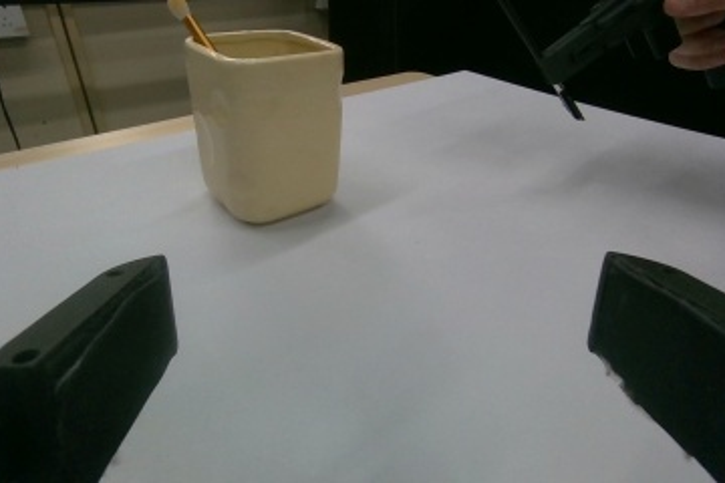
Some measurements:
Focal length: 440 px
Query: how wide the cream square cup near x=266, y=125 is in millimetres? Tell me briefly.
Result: It's about 96 mm across.
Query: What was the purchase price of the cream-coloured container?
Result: The photo cannot show that.
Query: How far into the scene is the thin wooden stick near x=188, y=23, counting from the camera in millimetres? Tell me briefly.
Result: About 270 mm from the camera.
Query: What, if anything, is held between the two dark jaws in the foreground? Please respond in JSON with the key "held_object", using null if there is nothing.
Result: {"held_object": null}
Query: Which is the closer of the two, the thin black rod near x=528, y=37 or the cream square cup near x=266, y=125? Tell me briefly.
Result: The cream square cup, it seems.
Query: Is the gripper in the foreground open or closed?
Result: It is open.
